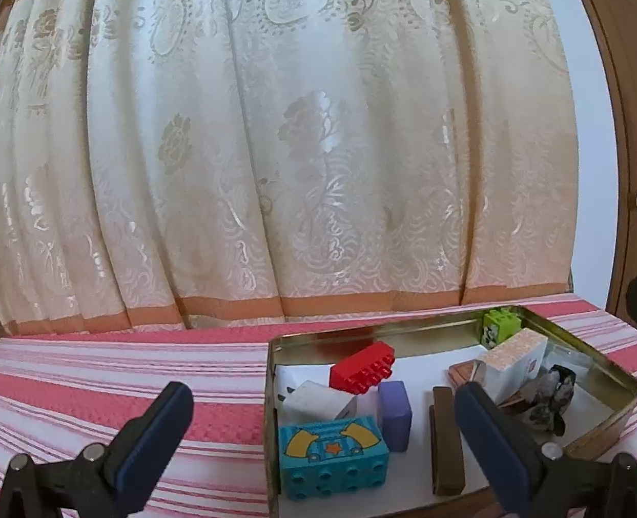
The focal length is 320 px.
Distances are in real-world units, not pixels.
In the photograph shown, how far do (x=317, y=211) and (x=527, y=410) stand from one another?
12.70 inches

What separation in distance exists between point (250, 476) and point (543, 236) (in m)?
0.523

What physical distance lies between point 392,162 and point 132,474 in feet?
1.391

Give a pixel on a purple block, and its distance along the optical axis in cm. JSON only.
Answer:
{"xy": [394, 411], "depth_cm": 17.8}

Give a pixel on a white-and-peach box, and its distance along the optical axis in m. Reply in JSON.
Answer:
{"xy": [511, 362], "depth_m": 0.181}

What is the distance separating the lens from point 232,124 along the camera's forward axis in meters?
0.357

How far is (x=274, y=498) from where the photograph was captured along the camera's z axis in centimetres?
12.0

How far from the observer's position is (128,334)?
41.3 cm

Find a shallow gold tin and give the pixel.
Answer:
[609, 437]

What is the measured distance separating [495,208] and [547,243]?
0.140m

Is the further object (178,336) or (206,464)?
(178,336)

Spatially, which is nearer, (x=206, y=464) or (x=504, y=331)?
(x=206, y=464)

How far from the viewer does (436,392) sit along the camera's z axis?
0.708ft

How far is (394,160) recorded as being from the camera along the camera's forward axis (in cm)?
40.5

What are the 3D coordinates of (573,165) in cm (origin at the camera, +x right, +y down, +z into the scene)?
(41.6, -17.0, 37.5)

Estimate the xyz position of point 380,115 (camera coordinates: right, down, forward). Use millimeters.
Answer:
(84, -200, 395)

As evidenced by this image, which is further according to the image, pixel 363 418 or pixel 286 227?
pixel 286 227

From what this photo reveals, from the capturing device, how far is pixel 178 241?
42.4 cm

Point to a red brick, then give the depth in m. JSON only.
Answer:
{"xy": [363, 367], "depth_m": 0.247}

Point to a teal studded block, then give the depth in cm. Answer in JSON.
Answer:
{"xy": [334, 457], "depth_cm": 15.2}

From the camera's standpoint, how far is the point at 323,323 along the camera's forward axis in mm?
422

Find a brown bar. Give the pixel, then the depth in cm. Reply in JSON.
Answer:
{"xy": [447, 447], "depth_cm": 15.9}

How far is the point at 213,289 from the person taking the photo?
0.429 m
